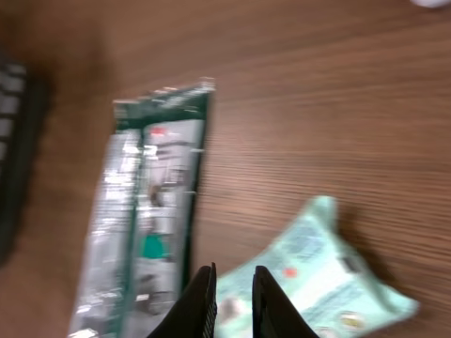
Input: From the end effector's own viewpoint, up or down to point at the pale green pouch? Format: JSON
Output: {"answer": "down"}
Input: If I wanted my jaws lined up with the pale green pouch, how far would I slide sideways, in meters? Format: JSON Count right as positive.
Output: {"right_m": 0.064}
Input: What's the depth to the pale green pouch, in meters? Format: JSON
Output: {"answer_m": 0.170}
